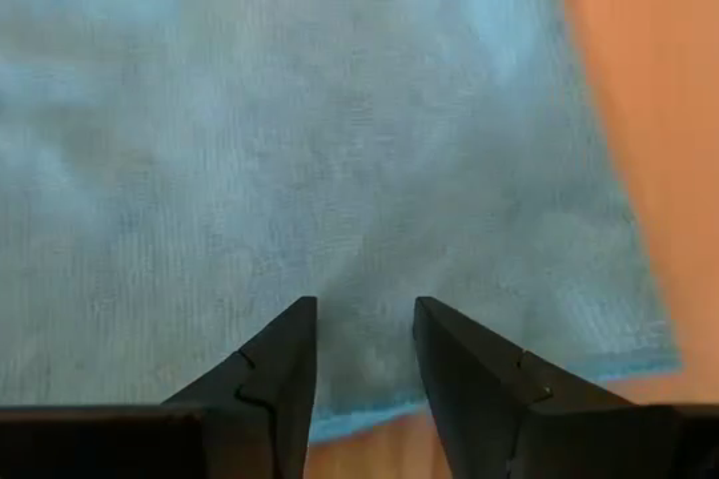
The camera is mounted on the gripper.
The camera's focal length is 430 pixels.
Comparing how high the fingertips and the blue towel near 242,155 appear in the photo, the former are lower.
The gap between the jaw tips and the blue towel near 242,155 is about 0.057 m.
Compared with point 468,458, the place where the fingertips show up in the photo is higher.
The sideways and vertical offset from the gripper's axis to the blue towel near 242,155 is 0.035 m left and 0.037 m up.
